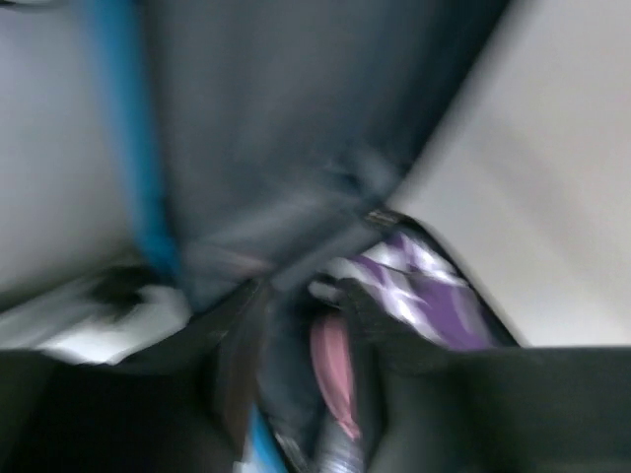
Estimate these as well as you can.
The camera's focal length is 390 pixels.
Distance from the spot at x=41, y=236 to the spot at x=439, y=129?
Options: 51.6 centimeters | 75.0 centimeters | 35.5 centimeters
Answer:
51.6 centimeters
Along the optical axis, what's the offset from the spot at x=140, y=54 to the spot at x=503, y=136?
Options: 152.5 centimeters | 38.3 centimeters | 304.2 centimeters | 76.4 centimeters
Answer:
38.3 centimeters
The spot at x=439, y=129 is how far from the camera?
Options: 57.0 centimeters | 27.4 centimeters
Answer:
57.0 centimeters
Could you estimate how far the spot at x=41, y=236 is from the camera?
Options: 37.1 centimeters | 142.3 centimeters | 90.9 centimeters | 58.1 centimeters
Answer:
37.1 centimeters
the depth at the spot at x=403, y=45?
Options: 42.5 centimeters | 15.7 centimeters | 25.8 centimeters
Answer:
42.5 centimeters
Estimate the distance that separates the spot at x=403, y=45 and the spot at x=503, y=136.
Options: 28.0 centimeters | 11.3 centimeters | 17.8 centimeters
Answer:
28.0 centimeters
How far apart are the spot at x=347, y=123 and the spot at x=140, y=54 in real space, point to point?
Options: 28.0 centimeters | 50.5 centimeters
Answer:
28.0 centimeters
